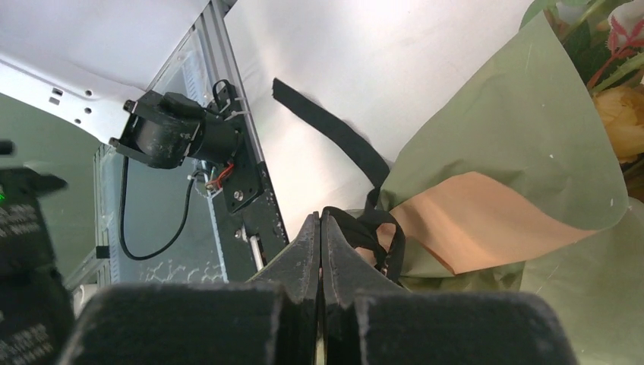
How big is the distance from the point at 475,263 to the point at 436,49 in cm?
20.8

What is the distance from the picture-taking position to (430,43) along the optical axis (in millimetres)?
315

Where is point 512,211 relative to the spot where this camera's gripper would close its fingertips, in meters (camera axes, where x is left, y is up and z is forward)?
(-0.093, 0.003, 0.010)

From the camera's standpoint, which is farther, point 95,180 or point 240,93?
point 95,180

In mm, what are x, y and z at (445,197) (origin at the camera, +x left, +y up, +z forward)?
(-71, -9, 194)

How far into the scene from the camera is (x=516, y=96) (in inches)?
7.96

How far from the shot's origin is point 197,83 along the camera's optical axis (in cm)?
58.1

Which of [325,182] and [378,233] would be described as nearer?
[378,233]

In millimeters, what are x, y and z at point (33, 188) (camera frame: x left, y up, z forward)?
(162, -3, 180)

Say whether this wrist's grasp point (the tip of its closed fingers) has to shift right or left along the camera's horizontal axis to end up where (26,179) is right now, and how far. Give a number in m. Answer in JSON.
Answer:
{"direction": "left", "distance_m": 0.160}

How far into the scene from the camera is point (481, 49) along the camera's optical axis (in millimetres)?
283

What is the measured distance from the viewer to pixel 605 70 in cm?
19.5

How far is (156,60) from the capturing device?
2.203ft

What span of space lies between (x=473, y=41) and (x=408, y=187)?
15.8 centimetres

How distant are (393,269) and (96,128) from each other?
1.127 ft

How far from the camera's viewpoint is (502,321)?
3.1cm

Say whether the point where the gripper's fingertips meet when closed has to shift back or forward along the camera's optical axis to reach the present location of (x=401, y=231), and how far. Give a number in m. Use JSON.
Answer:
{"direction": "forward", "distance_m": 0.077}

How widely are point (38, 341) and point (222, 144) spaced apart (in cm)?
31.5

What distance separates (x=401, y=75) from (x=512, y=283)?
0.220m

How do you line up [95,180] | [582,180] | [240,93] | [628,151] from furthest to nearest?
[95,180] > [240,93] > [628,151] > [582,180]

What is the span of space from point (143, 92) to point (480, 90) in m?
0.357

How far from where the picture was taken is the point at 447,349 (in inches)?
1.15

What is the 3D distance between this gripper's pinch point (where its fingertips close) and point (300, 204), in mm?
242

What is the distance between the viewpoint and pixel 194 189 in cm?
53.6

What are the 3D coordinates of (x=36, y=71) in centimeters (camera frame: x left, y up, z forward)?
(28.4, 11.0, 31.9)

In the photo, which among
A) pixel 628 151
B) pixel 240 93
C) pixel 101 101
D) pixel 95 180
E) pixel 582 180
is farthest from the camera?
pixel 95 180
